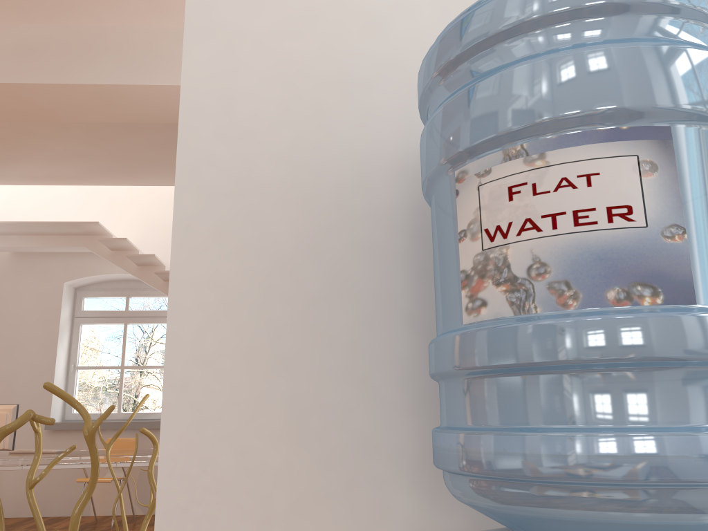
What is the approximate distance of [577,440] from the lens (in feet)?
1.67

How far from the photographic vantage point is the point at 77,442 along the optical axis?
22.7 feet

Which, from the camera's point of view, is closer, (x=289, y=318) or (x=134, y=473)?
(x=289, y=318)

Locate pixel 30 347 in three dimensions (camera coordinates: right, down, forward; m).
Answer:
(-3.76, 0.95, 7.14)

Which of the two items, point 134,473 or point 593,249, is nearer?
point 593,249

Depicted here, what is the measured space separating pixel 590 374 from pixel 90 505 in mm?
7425

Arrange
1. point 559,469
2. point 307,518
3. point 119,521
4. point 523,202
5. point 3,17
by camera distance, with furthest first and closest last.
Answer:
point 119,521
point 3,17
point 307,518
point 523,202
point 559,469

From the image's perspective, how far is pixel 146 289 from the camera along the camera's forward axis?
25.3ft

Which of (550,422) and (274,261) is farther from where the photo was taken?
(274,261)

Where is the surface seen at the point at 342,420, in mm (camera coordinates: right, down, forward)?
(-17, 229, 906)

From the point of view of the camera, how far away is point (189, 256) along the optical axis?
0.95 meters

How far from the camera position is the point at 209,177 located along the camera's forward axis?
99 centimetres

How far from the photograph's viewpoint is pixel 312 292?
0.95 meters

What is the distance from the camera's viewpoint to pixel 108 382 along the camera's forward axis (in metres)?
9.11

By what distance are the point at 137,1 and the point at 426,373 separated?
11.2 ft

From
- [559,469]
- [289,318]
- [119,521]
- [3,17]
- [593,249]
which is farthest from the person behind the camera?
[119,521]

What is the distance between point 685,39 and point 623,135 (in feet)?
0.42

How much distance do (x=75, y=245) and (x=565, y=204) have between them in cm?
701

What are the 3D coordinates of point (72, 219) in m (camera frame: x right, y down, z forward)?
(-3.45, -0.56, 7.52)

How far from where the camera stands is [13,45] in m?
3.71

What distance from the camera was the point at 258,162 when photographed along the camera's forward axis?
100 cm

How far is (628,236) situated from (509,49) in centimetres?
23

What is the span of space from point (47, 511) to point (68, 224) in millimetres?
3176
